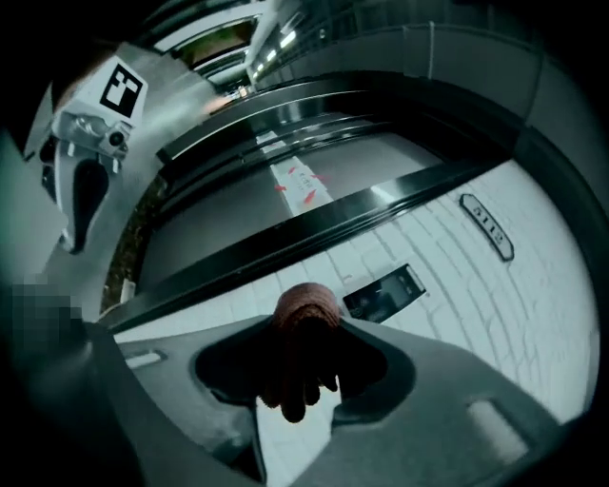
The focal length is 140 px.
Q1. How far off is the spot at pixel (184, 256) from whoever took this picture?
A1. 69.3 cm

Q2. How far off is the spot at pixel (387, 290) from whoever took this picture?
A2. 23.9 cm

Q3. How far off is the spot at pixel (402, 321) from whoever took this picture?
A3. 22.5 cm

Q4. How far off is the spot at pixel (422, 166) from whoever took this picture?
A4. 69.9 cm

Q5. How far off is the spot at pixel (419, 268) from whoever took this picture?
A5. 26.8 cm

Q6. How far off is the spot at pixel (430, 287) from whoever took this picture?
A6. 24.2 cm

